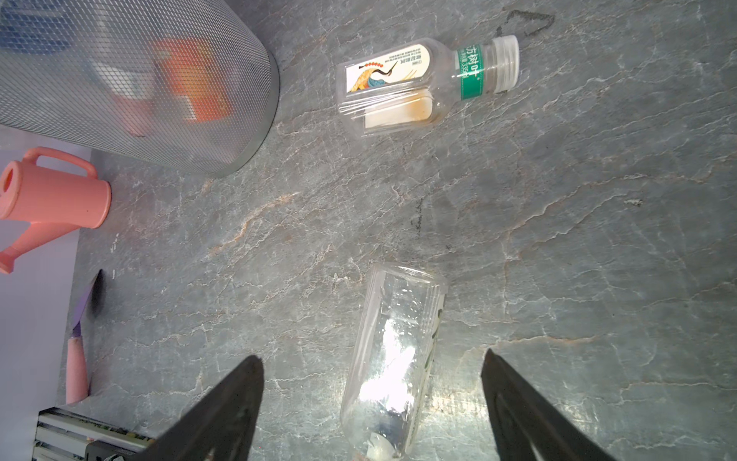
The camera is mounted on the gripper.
checking depth order, the point at (640, 441) or the point at (74, 343) nearer the camera? Answer in a sentence. The point at (640, 441) sits closer.
checking depth order, the point at (294, 47) or the point at (663, 422) nearer the camera? Answer in a sentence. The point at (663, 422) sits closer.
checking depth order, the point at (202, 178) or the point at (565, 317) nearer the camera? Answer in a sentence. The point at (565, 317) sits closer.
How far apart are the point at (640, 441) and the point at (74, 343) in real space, point to point? Give it in centimeters. Roughly is fine. Tell me briefly. About 77 cm.
I'd like the distance from the camera to the point at (120, 64). Give it in centimeters. Roughly is fine. Tell me briefly. Maybe 22 cm.
